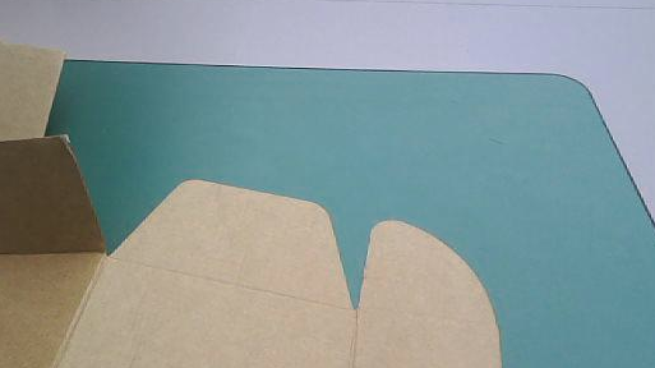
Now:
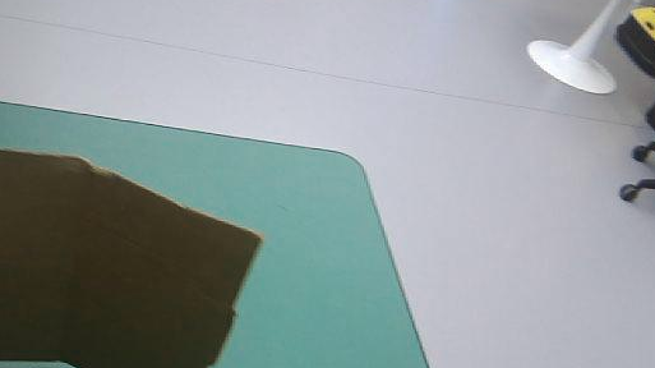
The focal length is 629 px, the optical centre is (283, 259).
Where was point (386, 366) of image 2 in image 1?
[639, 309]
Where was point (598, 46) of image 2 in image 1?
out of view
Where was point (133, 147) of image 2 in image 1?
[331, 93]
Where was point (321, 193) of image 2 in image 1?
[540, 120]
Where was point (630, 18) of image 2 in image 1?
out of view
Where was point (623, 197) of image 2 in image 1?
out of view
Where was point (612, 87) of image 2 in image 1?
out of view
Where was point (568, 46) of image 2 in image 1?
out of view
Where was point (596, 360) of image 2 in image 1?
out of view
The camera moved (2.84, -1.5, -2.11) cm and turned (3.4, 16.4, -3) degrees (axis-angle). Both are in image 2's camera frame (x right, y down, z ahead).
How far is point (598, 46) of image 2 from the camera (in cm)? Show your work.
In image 1: out of view, so can't triangulate
Estimated depth ≈ 123.4 cm
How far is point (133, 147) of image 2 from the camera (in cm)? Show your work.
In image 1: (331, 93)
Lens distortion: small
Without the rotation = (331, 93) rotated by (-3.4, -16.4, 3) degrees = (157, 128)
Parallax in x = 157 − 133 = 24 px
Pixels from centre = 157 − 283 = -126 px
Depth = (focal length × move right − pixels from centre × move ahead) ÷ parallax = (629 × 2.84 − (-126) × (-2.11)) ÷ 24 = (1786.36 − 265.86) ÷ 24 = 1520.5 ÷ 24 = 63.4 cm
